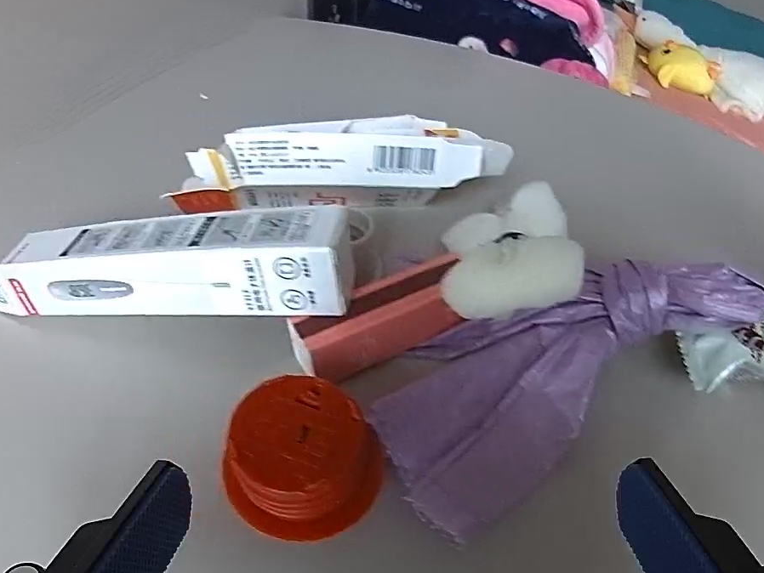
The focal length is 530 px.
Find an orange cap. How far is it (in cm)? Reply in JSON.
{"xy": [303, 459], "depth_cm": 12.2}
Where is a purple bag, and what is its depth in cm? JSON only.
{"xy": [515, 404], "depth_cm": 16.7}
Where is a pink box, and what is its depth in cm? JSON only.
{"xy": [375, 331], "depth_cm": 16.9}
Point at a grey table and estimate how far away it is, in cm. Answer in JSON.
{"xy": [121, 162], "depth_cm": 26.0}
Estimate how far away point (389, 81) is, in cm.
34.6
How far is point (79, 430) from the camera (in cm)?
15.3
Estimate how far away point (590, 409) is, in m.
0.177
